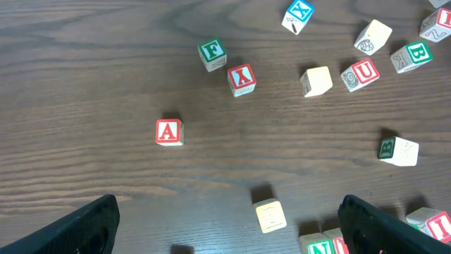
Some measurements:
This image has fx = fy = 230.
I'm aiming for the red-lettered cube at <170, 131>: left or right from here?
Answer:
Left for the red-lettered cube at <170, 131>.
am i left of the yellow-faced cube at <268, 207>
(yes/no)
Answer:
Yes.
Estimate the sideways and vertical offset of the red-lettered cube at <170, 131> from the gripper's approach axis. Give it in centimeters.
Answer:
You'd move 7.1 centimeters left and 5.9 centimeters down.
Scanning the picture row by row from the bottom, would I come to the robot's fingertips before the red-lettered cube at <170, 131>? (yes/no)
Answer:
Yes.
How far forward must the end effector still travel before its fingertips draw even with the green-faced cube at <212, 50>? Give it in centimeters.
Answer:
25.2 centimeters forward.
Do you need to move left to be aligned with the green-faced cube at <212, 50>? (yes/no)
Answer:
Yes.
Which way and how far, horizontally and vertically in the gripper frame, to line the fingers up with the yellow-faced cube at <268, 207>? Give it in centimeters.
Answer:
Shift 5.0 centimeters right and 13.4 centimeters down.
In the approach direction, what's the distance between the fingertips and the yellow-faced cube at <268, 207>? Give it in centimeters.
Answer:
Close to 13.2 centimeters.
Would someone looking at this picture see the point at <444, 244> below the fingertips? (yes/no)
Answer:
Yes.
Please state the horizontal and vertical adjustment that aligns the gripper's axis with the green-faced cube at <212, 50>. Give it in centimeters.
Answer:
It's 1.9 centimeters left and 3.0 centimeters up.
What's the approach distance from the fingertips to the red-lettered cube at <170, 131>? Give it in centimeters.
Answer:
It's 18.5 centimeters.
